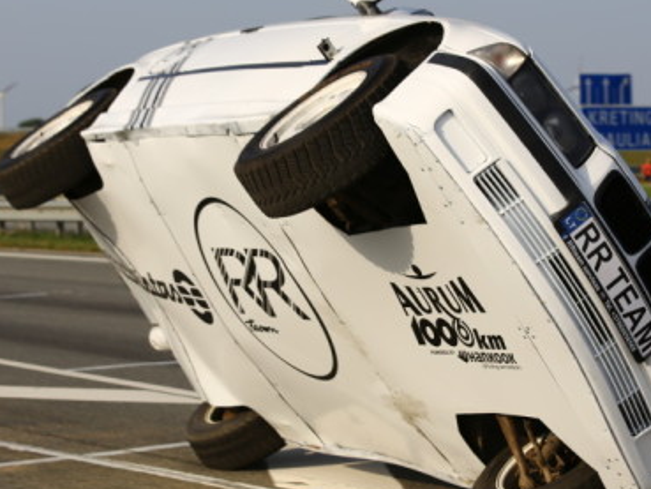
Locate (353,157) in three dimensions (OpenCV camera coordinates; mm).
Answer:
(105, -320, 5938)

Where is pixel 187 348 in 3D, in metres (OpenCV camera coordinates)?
(-0.70, 0.53, 8.19)

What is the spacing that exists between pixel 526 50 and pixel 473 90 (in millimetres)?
414

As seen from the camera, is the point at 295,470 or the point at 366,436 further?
the point at 295,470

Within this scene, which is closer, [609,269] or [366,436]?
[609,269]

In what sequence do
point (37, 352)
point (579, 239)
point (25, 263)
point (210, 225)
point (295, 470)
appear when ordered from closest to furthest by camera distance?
point (579, 239), point (210, 225), point (295, 470), point (37, 352), point (25, 263)

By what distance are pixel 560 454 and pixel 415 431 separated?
69cm

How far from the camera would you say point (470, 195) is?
19.3ft

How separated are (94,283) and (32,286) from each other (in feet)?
2.66

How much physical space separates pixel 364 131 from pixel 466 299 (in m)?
0.77

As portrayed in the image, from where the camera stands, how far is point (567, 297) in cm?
591

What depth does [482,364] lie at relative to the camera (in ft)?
20.7

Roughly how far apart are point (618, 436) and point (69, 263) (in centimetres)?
1987

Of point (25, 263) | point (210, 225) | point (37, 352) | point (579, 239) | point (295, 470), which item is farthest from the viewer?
point (25, 263)

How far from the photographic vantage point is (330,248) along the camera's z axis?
21.3 ft

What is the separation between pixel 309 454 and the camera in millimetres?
9308

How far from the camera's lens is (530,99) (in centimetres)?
616

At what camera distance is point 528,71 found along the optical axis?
6.20 metres

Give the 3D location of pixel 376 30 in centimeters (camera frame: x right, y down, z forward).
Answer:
(21, -87, 656)

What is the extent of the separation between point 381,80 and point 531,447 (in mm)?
1703

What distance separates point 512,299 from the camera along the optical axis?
5.94 metres

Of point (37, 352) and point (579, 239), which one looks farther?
point (37, 352)

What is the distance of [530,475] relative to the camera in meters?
6.65
